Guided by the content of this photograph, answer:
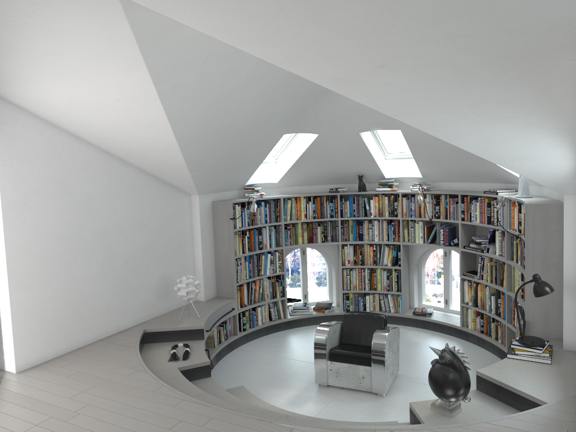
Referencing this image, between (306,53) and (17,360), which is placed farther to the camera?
(17,360)

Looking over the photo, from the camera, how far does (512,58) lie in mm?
2792

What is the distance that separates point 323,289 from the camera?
86.3 ft

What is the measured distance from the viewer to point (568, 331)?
4692mm

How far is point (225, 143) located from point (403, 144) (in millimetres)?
15818

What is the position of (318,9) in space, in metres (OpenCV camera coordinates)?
(0.16, -1.02, 2.66)

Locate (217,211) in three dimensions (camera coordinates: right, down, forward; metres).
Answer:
(-0.98, 0.15, 6.97)

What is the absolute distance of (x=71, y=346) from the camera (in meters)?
5.20

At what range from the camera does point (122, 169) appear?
5.79 m

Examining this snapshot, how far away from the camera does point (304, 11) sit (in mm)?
2692

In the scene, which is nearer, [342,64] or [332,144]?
[342,64]

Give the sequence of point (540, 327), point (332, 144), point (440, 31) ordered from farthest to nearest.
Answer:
1. point (332, 144)
2. point (540, 327)
3. point (440, 31)

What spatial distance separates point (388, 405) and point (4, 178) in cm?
439

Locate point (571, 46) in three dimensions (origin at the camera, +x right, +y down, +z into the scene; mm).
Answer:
(1485, -808, 2614)

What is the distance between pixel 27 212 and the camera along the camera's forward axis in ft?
15.7

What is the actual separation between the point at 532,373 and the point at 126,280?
4315 mm

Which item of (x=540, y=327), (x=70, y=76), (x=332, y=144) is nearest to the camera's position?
(x=70, y=76)

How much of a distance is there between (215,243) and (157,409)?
3318mm

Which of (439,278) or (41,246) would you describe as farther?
(439,278)

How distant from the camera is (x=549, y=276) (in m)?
4.98

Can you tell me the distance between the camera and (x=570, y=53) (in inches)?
105

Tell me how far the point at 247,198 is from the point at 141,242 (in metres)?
1.76

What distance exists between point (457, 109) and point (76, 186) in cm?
388
